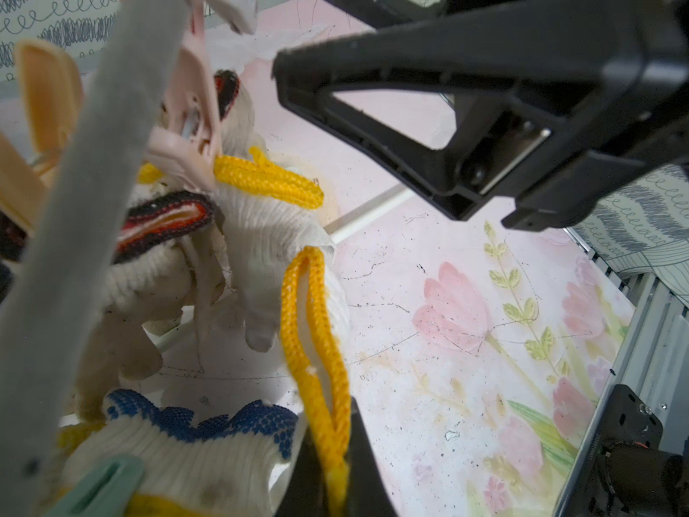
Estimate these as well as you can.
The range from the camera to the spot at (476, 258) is 40.8 cm.
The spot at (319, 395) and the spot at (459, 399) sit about 32.2 cm from each other.
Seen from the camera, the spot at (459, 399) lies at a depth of 34.0 cm.
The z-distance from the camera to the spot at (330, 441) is 6.9 cm.
